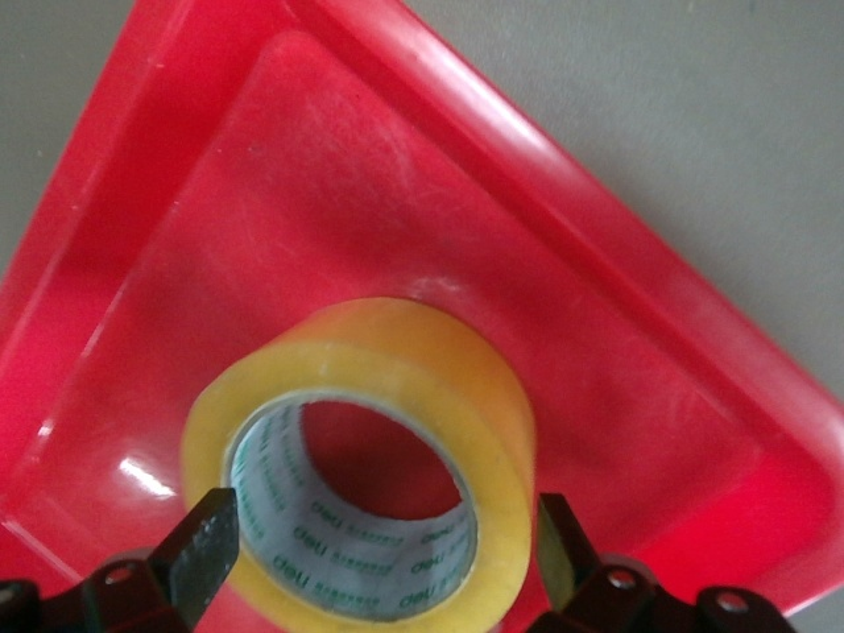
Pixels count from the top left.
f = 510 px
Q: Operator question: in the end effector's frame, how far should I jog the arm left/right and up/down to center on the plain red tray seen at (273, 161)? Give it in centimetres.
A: Left by 4.2 centimetres, up by 11.2 centimetres.
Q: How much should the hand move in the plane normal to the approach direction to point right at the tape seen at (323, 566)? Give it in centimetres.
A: Left by 2.5 centimetres, down by 2.9 centimetres.
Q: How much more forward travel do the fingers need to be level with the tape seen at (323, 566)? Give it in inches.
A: Approx. 0.5 inches.
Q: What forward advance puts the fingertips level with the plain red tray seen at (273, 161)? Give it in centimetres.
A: Approx. 2.8 centimetres.
